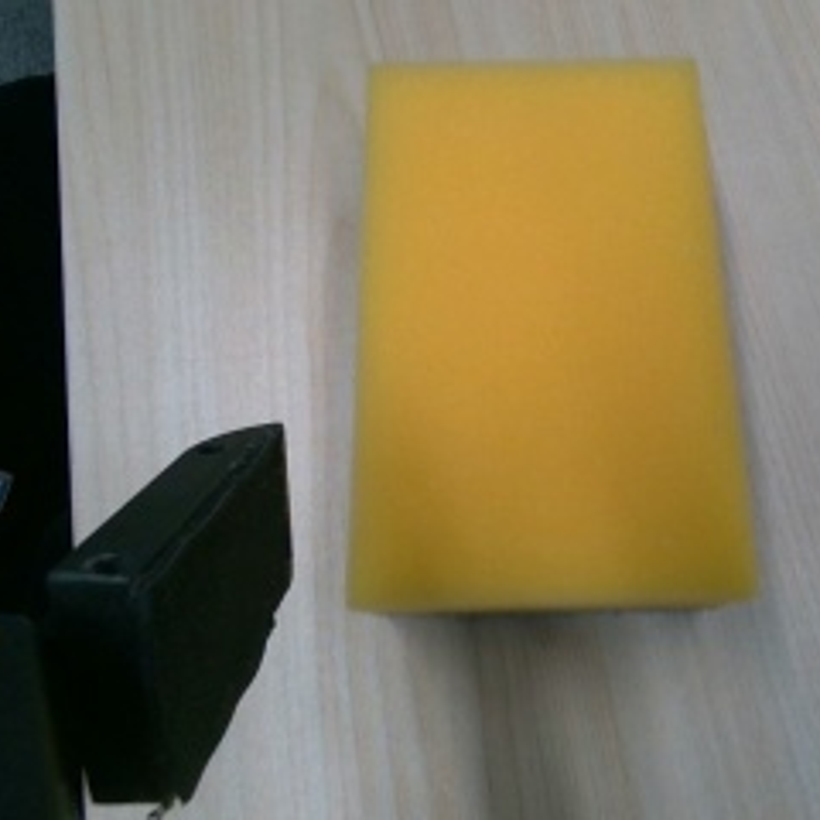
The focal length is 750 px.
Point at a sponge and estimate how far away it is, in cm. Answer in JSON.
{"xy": [548, 336], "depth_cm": 13.6}
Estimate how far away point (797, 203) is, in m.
0.182
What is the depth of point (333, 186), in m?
0.184
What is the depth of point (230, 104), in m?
0.191
